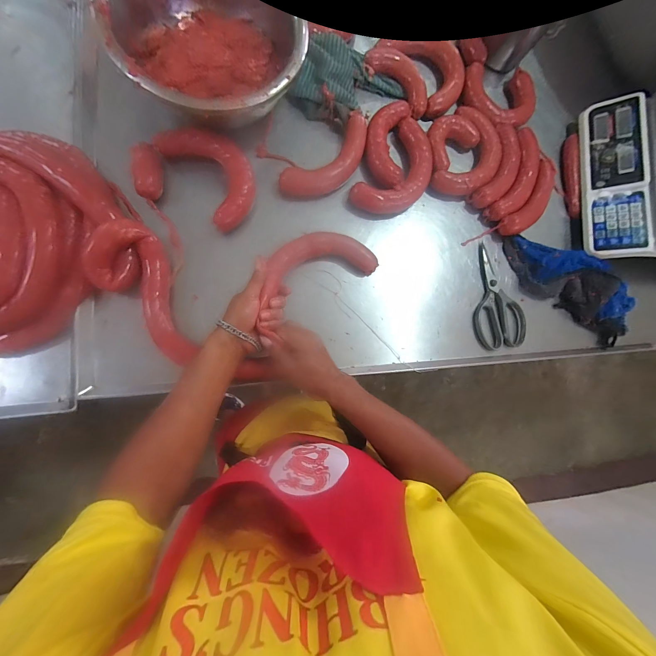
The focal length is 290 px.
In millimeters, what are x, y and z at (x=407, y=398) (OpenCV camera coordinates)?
(362, 320, 1314)

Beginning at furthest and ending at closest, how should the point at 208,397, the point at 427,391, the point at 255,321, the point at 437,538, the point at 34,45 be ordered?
the point at 427,391 > the point at 34,45 > the point at 255,321 > the point at 208,397 > the point at 437,538

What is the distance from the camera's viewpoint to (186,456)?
0.34 m

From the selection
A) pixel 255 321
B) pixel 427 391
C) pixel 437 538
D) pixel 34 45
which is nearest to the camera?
pixel 437 538

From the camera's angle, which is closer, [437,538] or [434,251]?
[437,538]

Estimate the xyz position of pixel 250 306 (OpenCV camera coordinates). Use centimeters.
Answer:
(-11.0, -3.1, 40.8)

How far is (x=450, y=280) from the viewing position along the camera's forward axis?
1.785 feet

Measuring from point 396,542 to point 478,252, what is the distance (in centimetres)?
51.4

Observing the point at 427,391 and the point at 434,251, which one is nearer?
the point at 434,251

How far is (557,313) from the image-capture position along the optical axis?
56.3cm

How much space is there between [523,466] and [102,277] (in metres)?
1.70

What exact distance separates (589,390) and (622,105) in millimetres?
1435

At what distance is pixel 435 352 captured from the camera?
0.52m

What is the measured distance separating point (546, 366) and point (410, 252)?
133.6 cm

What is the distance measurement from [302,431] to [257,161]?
1.545ft

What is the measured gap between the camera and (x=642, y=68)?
71.7 centimetres

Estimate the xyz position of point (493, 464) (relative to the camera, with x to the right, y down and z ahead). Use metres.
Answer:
(0.764, 0.629, 1.324)

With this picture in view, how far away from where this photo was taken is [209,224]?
1.637 ft

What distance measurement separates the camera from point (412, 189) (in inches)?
19.92

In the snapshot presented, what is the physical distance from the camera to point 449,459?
0.35 m

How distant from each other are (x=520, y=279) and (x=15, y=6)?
1.00 meters

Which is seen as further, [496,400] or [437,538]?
[496,400]

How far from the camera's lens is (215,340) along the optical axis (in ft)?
1.28
